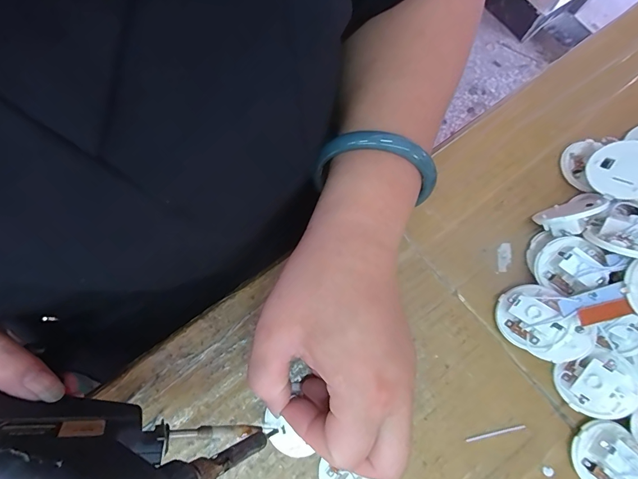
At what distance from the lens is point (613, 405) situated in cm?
22.4

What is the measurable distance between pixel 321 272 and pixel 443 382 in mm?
122

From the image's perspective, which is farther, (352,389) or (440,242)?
(440,242)

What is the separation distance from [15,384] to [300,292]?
0.469 feet

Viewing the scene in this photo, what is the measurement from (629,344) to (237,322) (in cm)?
22.6

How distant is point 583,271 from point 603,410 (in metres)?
0.077

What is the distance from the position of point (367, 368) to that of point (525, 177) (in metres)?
0.201

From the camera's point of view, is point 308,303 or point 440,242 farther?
point 440,242

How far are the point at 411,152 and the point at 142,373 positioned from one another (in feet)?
0.677

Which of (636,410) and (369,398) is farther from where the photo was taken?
(636,410)

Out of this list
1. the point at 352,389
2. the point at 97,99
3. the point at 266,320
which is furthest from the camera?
the point at 266,320

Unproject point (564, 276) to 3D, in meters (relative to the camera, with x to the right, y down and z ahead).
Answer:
(0.145, 0.022, 0.241)

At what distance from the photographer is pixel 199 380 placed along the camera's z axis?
227 millimetres

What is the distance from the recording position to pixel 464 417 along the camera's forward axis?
23.4 centimetres

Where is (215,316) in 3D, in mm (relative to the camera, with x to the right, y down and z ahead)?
(-68, 50, 238)

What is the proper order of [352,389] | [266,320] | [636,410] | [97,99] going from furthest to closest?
[636,410] > [266,320] > [352,389] > [97,99]

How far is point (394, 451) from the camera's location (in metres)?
0.179

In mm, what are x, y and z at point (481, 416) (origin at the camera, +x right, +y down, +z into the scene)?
(95, 106, 235)

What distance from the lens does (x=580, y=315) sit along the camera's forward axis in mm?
220

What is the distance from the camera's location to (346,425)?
6.63 inches

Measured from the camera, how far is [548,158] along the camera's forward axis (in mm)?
289

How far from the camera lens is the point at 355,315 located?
0.170 m

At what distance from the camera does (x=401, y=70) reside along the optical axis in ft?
0.714
